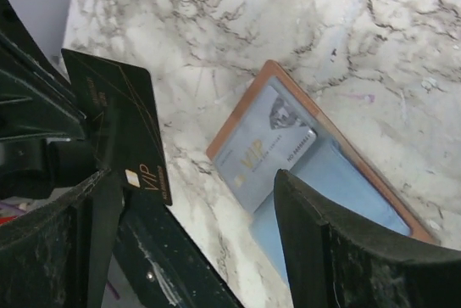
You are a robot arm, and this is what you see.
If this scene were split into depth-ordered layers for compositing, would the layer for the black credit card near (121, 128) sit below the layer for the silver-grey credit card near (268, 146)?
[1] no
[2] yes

[1] no

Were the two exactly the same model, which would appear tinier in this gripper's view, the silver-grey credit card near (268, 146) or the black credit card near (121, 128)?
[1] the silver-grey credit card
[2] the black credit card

[1] the silver-grey credit card

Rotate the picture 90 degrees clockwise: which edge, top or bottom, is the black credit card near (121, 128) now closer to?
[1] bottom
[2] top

[2] top

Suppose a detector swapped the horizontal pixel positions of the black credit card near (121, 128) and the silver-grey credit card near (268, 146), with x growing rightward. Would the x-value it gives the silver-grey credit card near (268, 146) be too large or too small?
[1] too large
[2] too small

[2] too small

